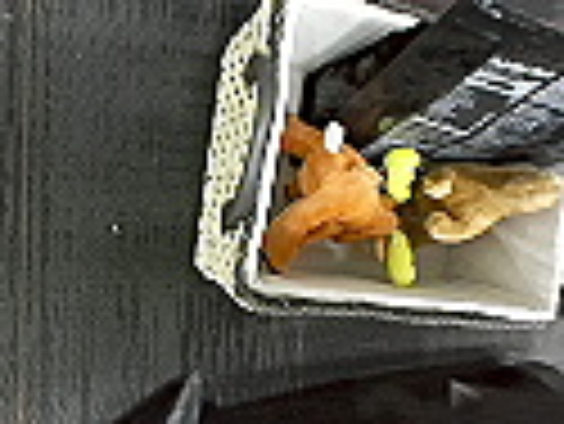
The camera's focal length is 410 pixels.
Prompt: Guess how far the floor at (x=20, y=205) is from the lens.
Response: approx. 40.5 centimetres

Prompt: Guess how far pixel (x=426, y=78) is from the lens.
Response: approx. 35.6 centimetres

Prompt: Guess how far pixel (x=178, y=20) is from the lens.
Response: approx. 46.6 centimetres

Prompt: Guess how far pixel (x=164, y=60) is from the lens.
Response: approx. 46.1 centimetres

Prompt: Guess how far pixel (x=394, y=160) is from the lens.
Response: approx. 47.5 centimetres

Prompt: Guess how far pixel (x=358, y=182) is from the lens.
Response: approx. 41.2 centimetres

